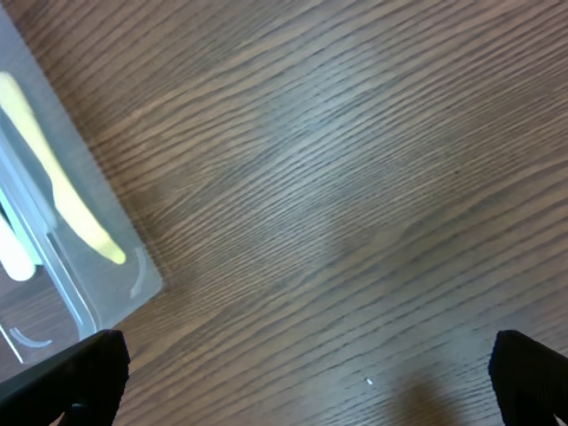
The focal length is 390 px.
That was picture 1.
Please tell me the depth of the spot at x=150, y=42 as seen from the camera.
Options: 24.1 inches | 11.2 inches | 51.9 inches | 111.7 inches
11.2 inches
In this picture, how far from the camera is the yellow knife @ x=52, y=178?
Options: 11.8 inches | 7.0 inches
11.8 inches
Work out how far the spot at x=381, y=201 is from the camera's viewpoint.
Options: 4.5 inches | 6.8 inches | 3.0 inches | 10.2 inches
10.2 inches
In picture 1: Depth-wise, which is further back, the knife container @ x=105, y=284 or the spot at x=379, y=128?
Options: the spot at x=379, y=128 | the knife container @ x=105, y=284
the knife container @ x=105, y=284
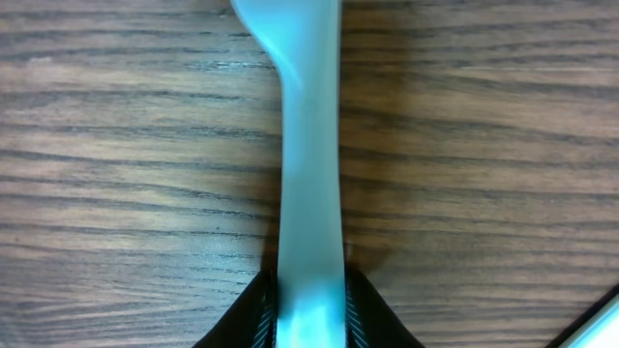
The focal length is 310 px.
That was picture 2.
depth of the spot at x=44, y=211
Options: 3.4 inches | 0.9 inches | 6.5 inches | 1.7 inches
3.4 inches
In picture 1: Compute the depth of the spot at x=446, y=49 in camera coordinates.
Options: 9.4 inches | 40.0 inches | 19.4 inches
9.4 inches
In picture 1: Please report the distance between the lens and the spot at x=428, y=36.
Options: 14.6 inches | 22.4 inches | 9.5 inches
9.5 inches
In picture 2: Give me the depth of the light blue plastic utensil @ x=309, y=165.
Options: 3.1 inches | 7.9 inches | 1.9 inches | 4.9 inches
3.1 inches
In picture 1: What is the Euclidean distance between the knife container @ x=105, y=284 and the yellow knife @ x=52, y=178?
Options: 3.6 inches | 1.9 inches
3.6 inches
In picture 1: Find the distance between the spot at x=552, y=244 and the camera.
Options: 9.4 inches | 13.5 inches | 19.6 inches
9.4 inches
